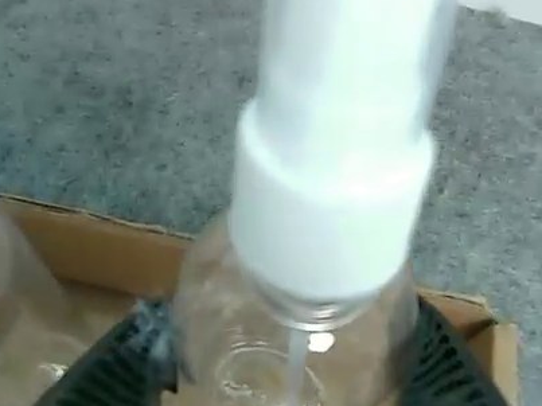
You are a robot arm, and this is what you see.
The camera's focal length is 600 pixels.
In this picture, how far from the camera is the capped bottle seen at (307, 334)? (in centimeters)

~10.3 centimeters

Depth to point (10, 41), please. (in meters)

~0.247 meters

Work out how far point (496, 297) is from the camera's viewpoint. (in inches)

~7.9 inches

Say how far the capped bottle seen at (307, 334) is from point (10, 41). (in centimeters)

~20.2 centimeters

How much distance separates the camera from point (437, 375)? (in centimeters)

~10.2 centimeters

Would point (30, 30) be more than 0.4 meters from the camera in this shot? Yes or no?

no

